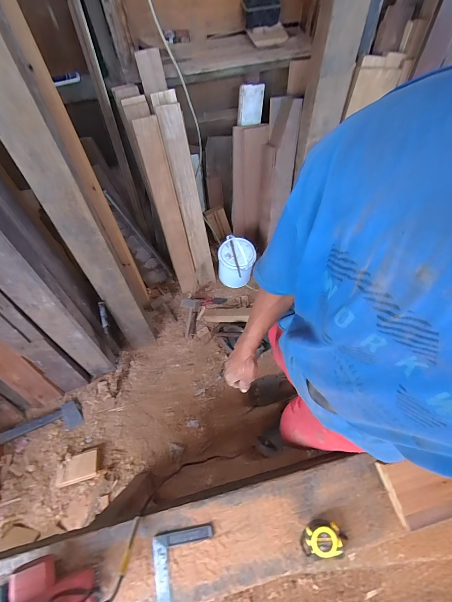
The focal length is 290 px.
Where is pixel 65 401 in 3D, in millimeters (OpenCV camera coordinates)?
(-730, 455, 1302)

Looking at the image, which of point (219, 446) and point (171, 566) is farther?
point (219, 446)

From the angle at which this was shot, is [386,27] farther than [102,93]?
Yes

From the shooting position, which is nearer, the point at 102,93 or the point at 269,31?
the point at 102,93

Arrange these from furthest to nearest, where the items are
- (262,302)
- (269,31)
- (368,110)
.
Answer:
(269,31) > (262,302) > (368,110)

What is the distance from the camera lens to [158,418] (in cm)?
128.9

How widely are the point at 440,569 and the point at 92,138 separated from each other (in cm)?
182.4

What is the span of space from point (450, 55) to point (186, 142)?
107.5 centimetres

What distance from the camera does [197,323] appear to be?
1463mm

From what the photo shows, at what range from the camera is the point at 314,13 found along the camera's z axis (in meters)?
1.173

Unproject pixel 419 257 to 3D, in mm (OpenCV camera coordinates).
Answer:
(136, -30, 202)

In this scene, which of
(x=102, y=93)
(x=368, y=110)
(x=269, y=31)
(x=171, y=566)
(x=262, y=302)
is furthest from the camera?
(x=269, y=31)

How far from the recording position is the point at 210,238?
5.355 ft

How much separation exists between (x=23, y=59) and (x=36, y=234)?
0.439 m

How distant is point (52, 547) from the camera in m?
0.639

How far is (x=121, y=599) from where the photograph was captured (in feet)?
1.982

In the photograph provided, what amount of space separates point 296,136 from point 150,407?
1358mm

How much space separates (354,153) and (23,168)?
0.827 meters

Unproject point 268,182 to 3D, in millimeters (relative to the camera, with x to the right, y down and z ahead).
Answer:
(218, -607, 1465)

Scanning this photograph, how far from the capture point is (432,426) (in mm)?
288

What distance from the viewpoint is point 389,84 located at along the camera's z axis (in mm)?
1249

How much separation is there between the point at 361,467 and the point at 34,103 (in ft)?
3.705

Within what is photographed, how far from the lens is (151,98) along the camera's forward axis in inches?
40.82
